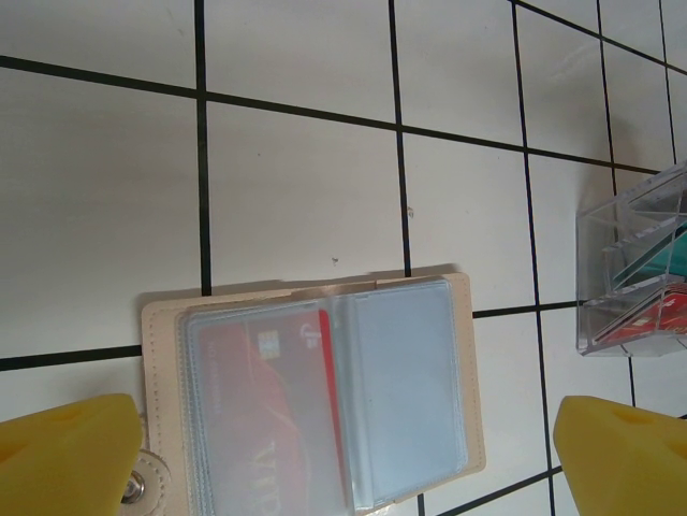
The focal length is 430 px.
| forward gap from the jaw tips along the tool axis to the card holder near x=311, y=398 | 2.5 inches |
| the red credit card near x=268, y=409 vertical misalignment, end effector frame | 2.2 inches down |
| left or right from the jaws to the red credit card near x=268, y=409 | left |
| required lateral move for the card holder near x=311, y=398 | left |
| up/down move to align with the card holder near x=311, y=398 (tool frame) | 2.3 inches down |
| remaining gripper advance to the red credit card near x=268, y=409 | 2.2 inches |
